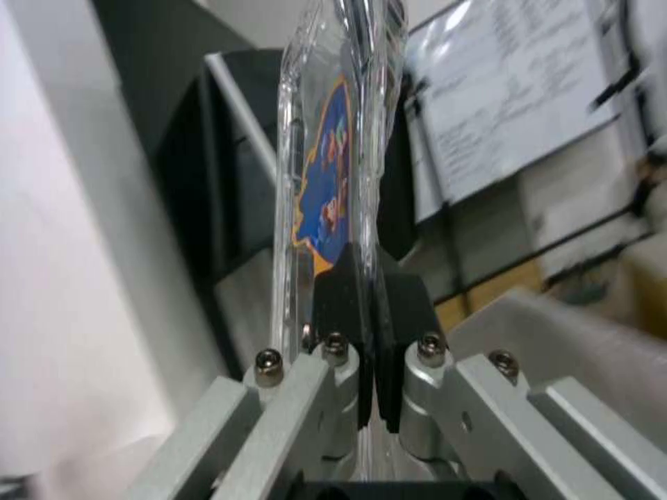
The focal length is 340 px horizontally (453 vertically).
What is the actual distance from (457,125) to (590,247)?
1.090m

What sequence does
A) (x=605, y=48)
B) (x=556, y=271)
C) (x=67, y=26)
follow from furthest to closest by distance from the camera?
(x=556, y=271), (x=605, y=48), (x=67, y=26)

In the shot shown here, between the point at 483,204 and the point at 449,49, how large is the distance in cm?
81.0

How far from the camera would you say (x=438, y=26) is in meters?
2.139

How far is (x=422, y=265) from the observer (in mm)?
2467

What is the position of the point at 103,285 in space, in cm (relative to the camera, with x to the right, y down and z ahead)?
(-52.0, 5.1, 75.0)

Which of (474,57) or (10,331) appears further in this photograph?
(474,57)

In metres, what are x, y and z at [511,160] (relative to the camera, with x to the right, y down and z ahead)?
(1.160, -0.463, 2.192)

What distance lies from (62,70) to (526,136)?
2.342m

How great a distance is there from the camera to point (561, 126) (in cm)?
211.4

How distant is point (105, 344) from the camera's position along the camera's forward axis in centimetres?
77.5

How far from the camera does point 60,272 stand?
759 millimetres

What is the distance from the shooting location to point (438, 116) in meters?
2.217

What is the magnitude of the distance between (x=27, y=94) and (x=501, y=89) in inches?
90.61

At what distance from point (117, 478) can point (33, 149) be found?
23.63 inches

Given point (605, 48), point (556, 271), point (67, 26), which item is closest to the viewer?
point (67, 26)

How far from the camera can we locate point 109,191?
0.781 m

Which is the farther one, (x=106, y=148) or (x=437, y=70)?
(x=437, y=70)

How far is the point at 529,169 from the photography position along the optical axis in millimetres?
2216

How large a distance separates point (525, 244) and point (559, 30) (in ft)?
3.360

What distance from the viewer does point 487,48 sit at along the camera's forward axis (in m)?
2.110

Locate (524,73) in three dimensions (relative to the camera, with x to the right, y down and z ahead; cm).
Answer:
(119.5, -86.1, 210.0)
